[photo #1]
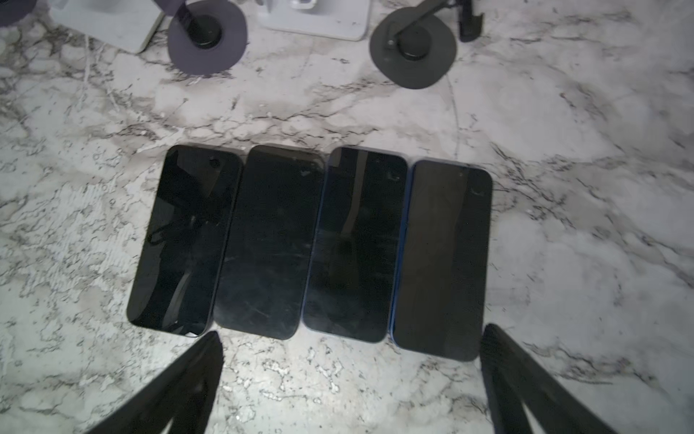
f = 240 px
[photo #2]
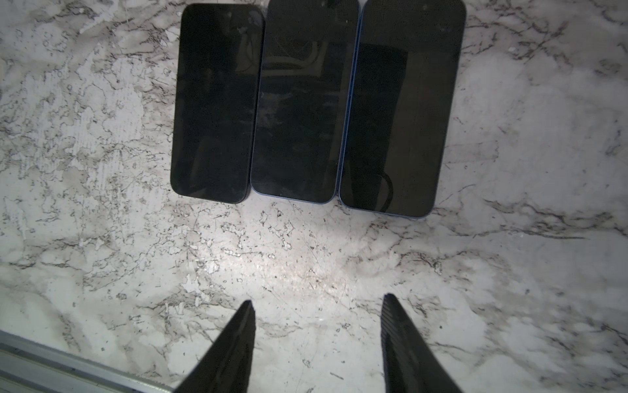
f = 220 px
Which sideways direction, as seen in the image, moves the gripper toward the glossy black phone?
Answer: Right
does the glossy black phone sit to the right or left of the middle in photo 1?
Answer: Left
